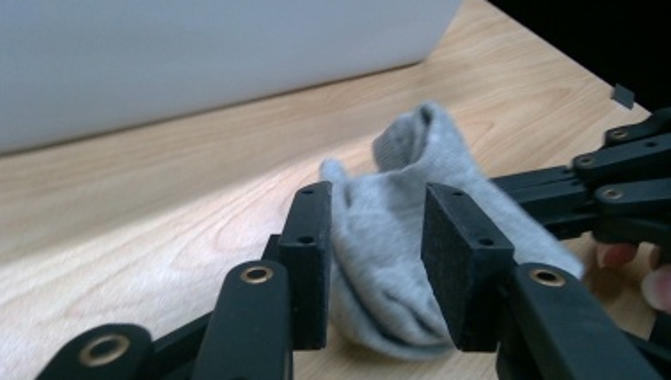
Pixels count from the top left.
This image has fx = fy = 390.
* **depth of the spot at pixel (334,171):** 157 millimetres
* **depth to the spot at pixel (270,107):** 198 millimetres
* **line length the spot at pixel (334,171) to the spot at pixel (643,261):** 188 millimetres
